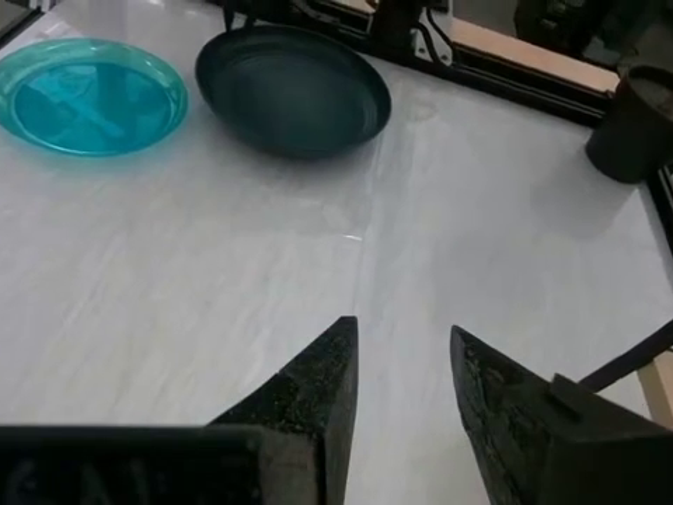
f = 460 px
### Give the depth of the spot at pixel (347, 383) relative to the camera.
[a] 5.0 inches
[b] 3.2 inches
b

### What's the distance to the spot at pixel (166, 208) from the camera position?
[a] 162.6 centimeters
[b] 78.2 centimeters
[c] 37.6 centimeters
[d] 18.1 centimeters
c

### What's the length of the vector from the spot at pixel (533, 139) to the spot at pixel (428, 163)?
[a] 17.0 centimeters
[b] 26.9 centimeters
a

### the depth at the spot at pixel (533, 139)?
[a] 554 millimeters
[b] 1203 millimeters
a

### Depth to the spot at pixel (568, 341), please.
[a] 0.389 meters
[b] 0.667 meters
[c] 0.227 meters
a

